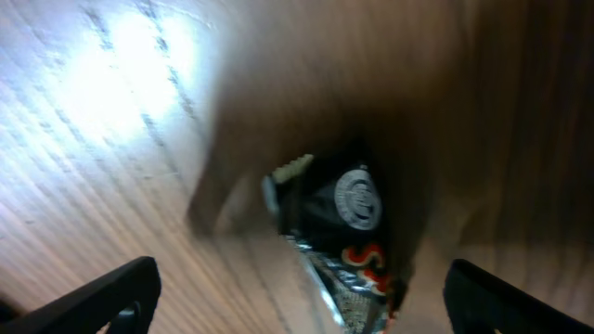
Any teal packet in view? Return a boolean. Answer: False
Give the pixel coordinates of a dark packet. Answer: (345, 215)
Work out which of the point at (493, 155) and the point at (152, 242) is closer to the camera. Answer: That's the point at (493, 155).
